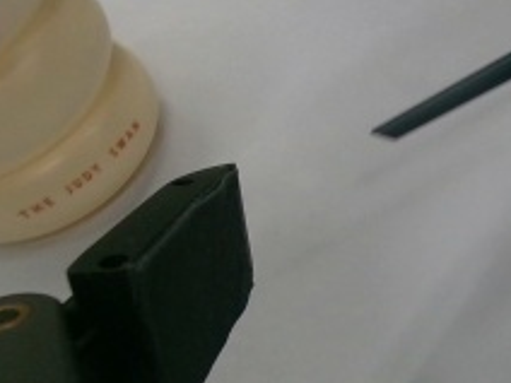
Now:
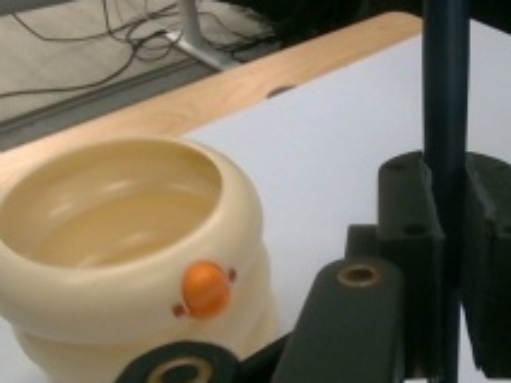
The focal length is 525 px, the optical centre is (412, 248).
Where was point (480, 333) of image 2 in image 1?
on the gripper
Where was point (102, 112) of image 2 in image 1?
hidden
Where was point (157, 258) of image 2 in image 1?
out of view
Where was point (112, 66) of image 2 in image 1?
out of view
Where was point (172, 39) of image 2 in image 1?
out of view
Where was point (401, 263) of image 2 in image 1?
on the gripper
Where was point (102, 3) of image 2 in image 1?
out of view
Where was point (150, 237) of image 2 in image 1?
out of view
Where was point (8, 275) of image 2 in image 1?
out of view
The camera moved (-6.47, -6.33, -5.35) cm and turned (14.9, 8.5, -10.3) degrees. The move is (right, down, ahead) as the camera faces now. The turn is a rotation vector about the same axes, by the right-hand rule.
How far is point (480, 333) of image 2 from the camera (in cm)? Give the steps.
In image 1: it moves with the camera, so can't triangulate
Depth by eye: about 9.2 cm
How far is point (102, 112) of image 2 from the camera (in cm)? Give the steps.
In image 1: hidden, so can't triangulate
Depth by eye: about 158.2 cm
